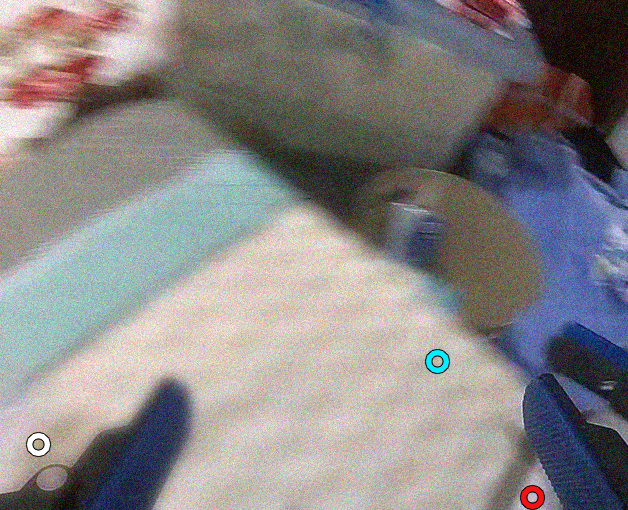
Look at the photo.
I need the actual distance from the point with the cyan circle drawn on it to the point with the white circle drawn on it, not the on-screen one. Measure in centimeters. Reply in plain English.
The distance from the point with the cyan circle drawn on it to the point with the white circle drawn on it is 28.4 centimetres.
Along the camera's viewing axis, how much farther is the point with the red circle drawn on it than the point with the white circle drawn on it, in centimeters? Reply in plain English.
The point with the red circle drawn on it is farther from the camera than the point with the white circle drawn on it by 5.3 centimetres.
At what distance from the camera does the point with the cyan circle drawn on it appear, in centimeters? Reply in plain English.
The camera is separated from the point with the cyan circle drawn on it by 33.4 centimetres.
